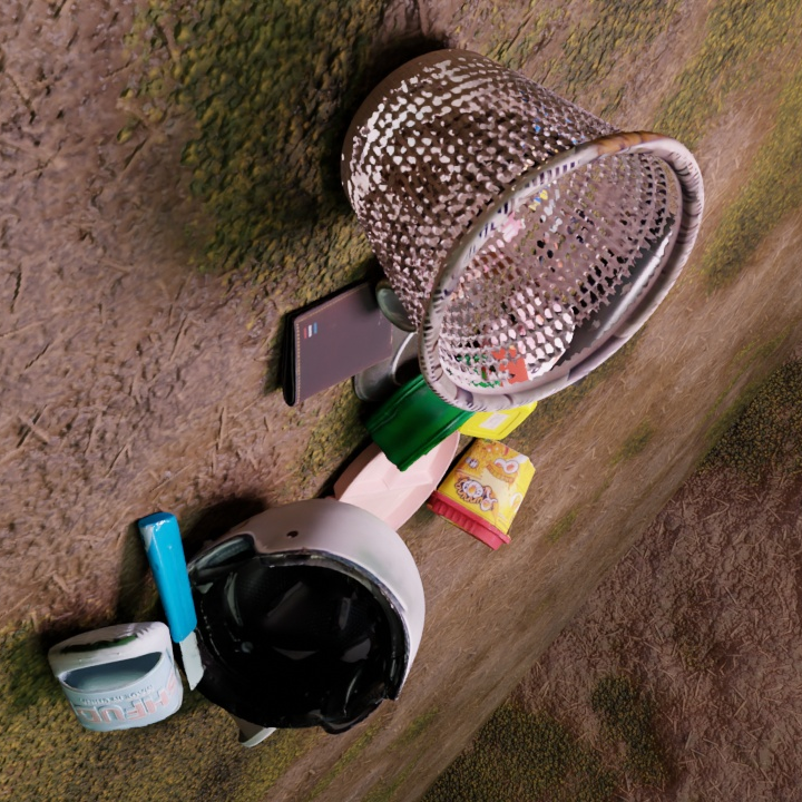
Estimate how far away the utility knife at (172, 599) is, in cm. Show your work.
Edges: (151, 514), (202, 678)
Real size across the view ≈ 15.5 cm
Apparent size = sqrt((202 - 151)^2 + (678 - 514)^2) = 172 px
Focal length ≈ 1020 px
Distance = focal length * real size / apparent size = 1020 * 15.5 / 172 = 91.9 cm
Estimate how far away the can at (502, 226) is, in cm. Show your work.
Edges: (390, 322), (506, 211)
Real size across the view ≈ 14.1 cm
Apparent size = sqrt((506 - 390)^2 + (322 - 211)^2) = 161 px
Distance = focal length * real size / apparent size = 1020 * 14.1 / 161 = 89.3 cm
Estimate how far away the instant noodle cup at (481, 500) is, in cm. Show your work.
Edges: (514, 449), (464, 530)
Real size across the view ≈ 12.7 cm
Apparent size = sqrt((514 - 464)^2 + (530 - 449)^2) = 95 px
Distance = focal length * real size / apparent size = 1020 * 12.7 / 95 = 136.4 cm
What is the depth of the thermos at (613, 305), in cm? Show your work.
Edges: (676, 226), (557, 366)
Real size across the view ≈ 23.0 cm
Apparent size = sqrt((676 - 557)^2 + (366 - 226)^2) = 184 px
Distance = focal length * real size / apparent size = 1020 * 23.0 / 184 = 127.5 cm
